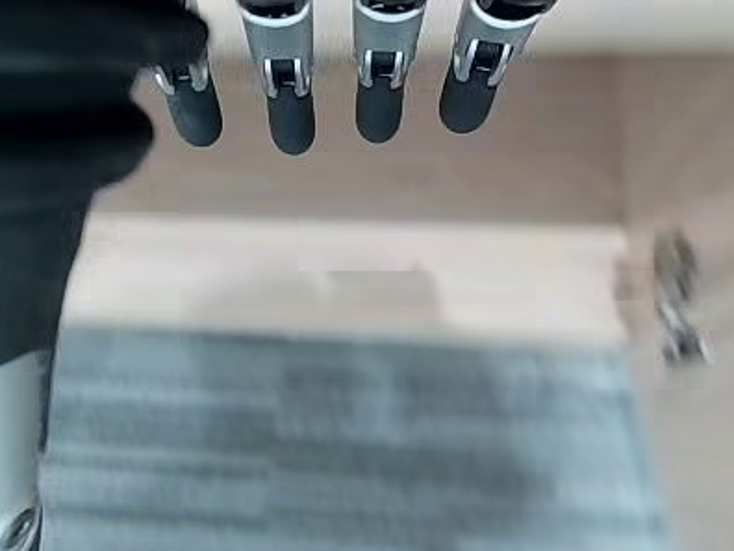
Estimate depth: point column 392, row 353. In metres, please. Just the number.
0.642
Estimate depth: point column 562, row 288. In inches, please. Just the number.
23.1
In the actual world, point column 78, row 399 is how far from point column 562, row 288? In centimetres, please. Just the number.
51.9
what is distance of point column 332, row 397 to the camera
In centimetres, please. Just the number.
62.7
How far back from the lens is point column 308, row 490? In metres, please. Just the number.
0.599
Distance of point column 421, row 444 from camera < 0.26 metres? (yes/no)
no
